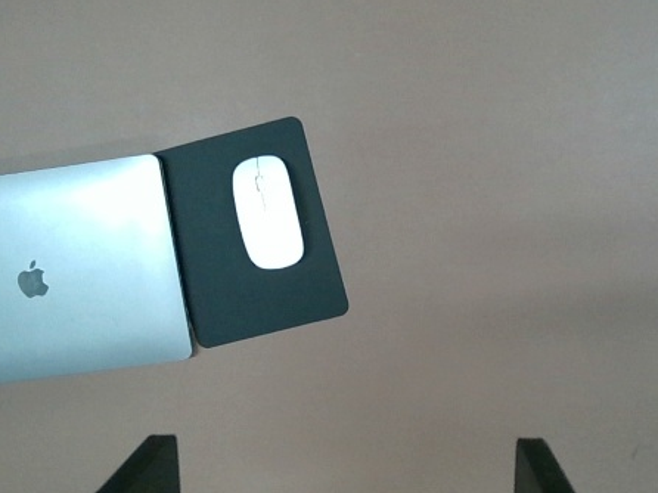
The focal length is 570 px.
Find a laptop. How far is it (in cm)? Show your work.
Pixel: (42, 273)
Opposite edges: (23, 173), (51, 375)
Size in pixels = √((51 - 23)² + (375 - 173)²) = 204 px
Actual size ≈ 20.9 cm
Depth = focal length · actual size / size in pixels = 570 · 20.9 / 204 = 58.4 cm
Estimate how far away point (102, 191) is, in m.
0.571
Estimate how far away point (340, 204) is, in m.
0.581
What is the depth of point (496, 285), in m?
0.589
